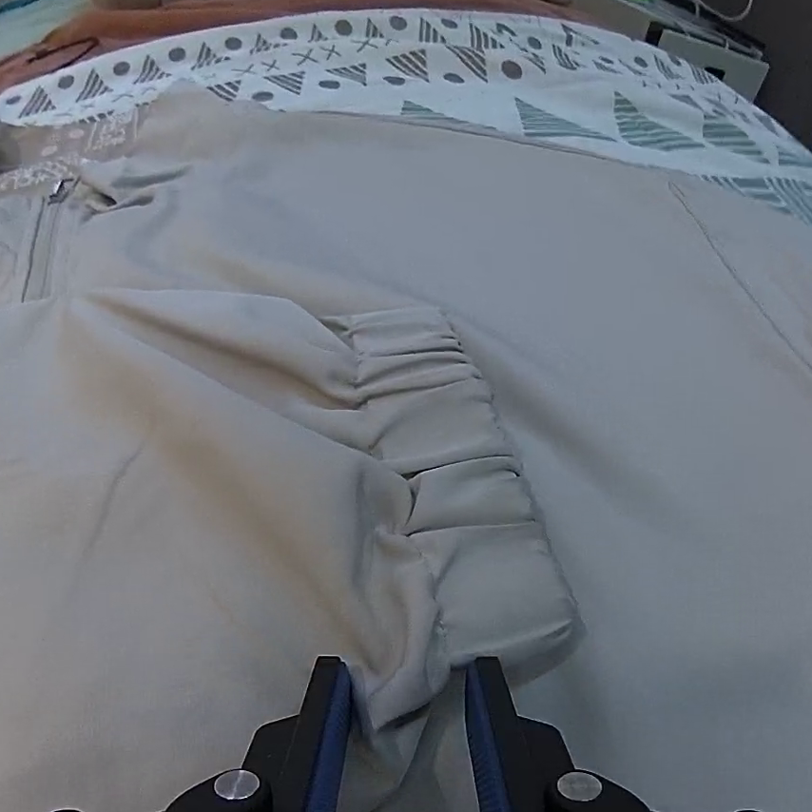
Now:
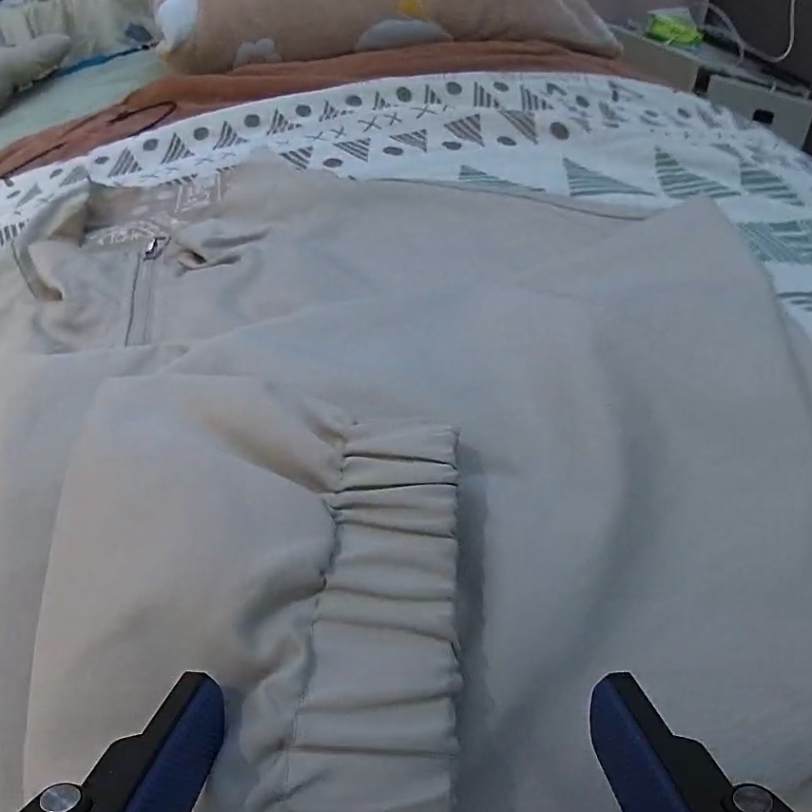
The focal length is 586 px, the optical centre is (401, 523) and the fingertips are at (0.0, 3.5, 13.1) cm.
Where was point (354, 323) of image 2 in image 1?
[279, 269]
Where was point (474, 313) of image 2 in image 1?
[420, 256]
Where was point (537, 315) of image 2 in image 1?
[493, 260]
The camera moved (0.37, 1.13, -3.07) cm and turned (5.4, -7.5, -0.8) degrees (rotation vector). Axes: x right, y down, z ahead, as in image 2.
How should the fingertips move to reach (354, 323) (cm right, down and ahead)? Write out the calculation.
Same point in image 1: (279, 269)
Lens distortion: too large to triangulate
Depth ≈ 23.6 cm
Right of the camera ≈ -2.0 cm
Down from the camera ≈ -8.4 cm
From the fingertips = (right, down, depth) - fingertips = (-2.0, -8.4, 23.6) - (0.0, 3.5, 13.1) = (-2.0, -11.9, 10.5) cm
Between the fingers? no
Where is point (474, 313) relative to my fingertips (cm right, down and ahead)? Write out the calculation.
Same point in image 1: (420, 256)
Lens distortion: too large to triangulate
Depth ≈ 23.0 cm
Right of the camera ≈ 3.0 cm
Down from the camera ≈ -8.7 cm
From the fingertips = (right, down, depth) - fingertips = (3.0, -8.7, 23.0) - (0.0, 3.5, 13.1) = (3.0, -12.2, 9.9) cm
Between the fingers? no
